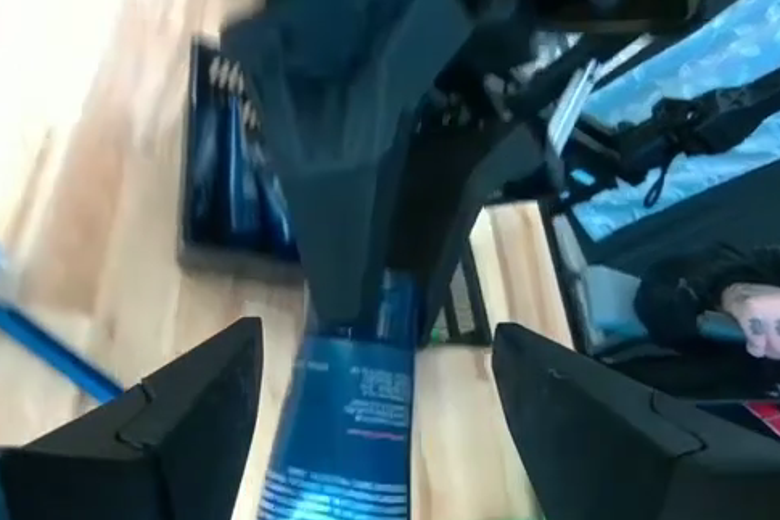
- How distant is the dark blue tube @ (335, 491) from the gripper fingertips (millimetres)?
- The gap is 33 mm.
